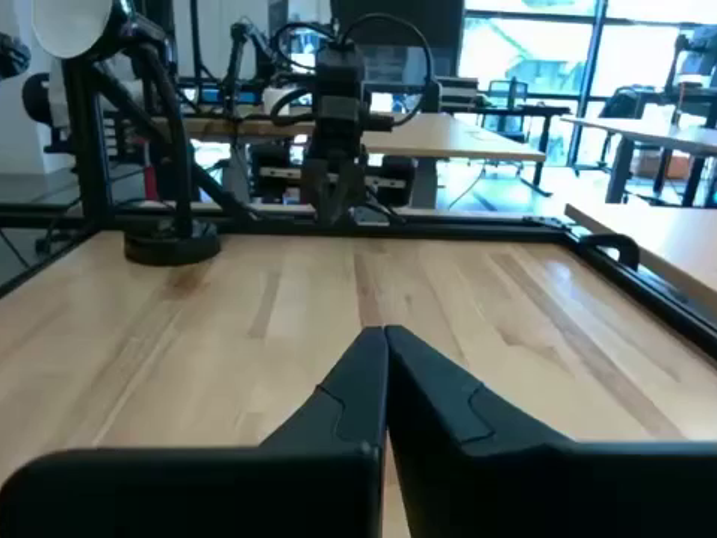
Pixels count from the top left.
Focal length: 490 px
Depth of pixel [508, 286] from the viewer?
59.2 cm
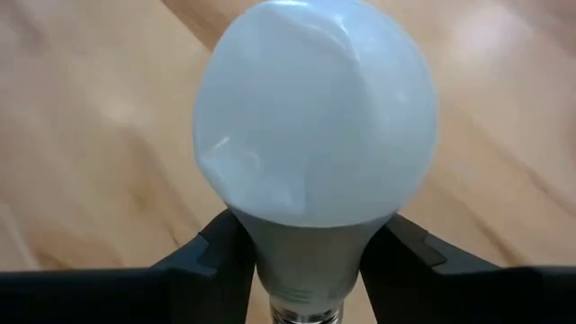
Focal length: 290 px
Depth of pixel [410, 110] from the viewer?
6.7 cm
